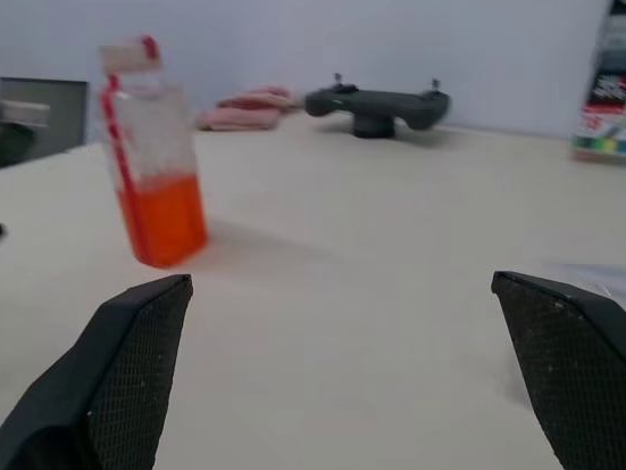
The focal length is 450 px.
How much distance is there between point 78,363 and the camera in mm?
63

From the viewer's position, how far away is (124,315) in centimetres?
7.2

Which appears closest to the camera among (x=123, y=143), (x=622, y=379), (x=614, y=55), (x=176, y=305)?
(x=622, y=379)

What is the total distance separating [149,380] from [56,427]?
0.020 meters

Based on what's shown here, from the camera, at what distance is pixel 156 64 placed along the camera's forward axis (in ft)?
1.034

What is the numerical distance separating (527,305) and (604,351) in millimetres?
22

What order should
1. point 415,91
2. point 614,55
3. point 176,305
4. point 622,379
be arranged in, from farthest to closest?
point 415,91 → point 614,55 → point 176,305 → point 622,379

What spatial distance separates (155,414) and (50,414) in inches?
0.87

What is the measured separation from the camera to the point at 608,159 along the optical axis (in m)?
0.518

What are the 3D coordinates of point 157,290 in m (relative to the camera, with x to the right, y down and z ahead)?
(-0.030, 0.011, 0.085)

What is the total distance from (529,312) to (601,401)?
0.93 inches

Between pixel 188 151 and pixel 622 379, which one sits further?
pixel 188 151

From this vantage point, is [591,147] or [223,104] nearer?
[591,147]

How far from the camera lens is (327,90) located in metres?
0.689

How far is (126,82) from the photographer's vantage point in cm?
30.1

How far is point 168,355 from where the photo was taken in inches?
3.34

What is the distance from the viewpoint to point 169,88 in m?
0.328

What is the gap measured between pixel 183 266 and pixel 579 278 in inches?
11.06

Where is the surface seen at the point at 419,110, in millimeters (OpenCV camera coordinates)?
(137, -159, 580)

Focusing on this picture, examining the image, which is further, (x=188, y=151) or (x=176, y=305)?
(x=188, y=151)

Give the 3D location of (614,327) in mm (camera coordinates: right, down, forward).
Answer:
(47, 15, 71)

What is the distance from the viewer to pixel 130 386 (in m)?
0.067

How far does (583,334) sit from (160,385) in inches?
2.86
